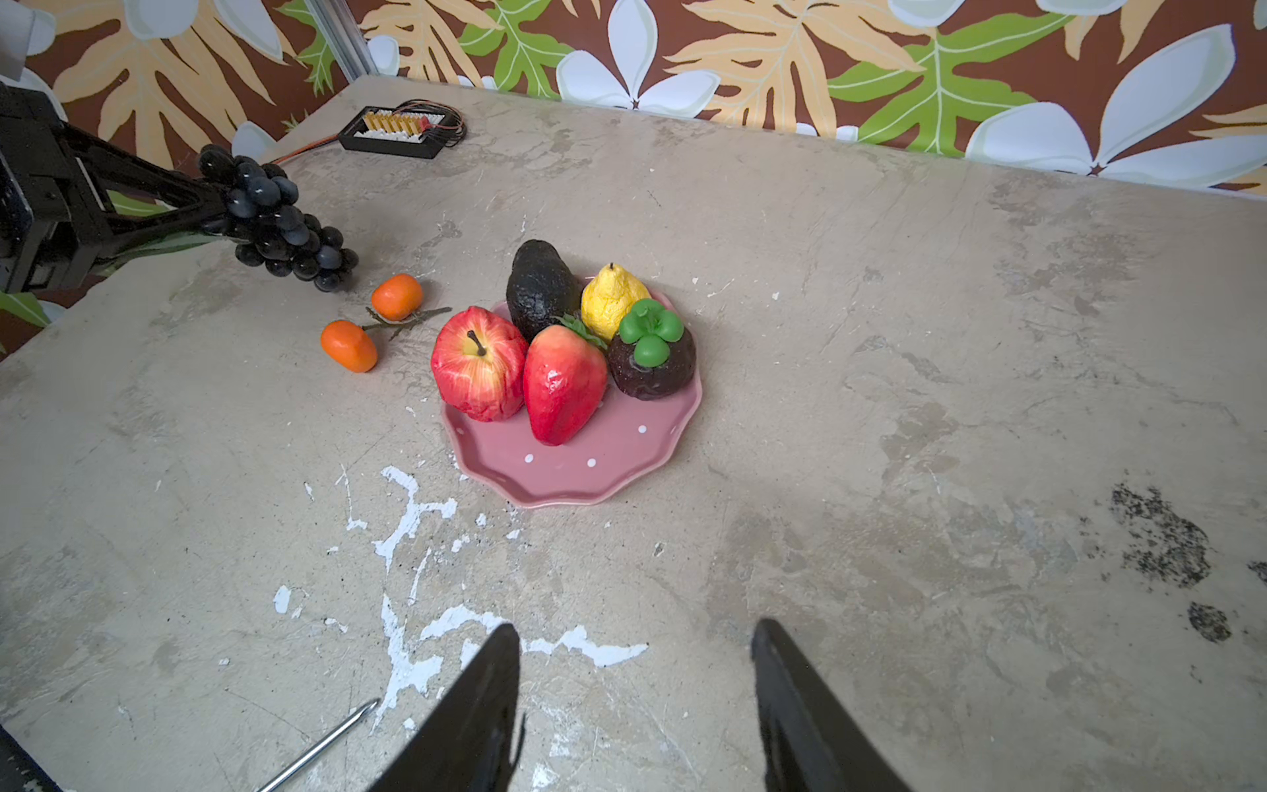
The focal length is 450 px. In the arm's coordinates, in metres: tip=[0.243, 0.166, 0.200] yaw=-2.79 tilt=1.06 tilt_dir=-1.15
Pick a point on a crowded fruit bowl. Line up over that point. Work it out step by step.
Crowded fruit bowl: at (569, 486)
Where the gripper would land: (666, 687)
Gap right in the image ≈ -0.061 m
Gap up in the image ≈ 0.111 m
Image right, in the arm's axes = (cos(yaw), sin(yaw)) = (cos(-2.79), sin(-2.79)) = (-0.939, -0.344)
Image up, in the arm's axes = (-sin(yaw), cos(yaw)) = (0.344, -0.939)
Move = gap right × image right + gap up × image up = -0.061 × (-0.939, -0.344) + 0.111 × (0.344, -0.939) = (0.095, -0.083) m
New position = tip + move = (0.243, 0.166) + (0.095, -0.083) = (0.338, 0.083) m
Distance to move = √(0.095² + (-0.083)²) = 0.126 m
Lined up to begin with (within 0.02 m)? 0.126 ≥ 0.02, so no
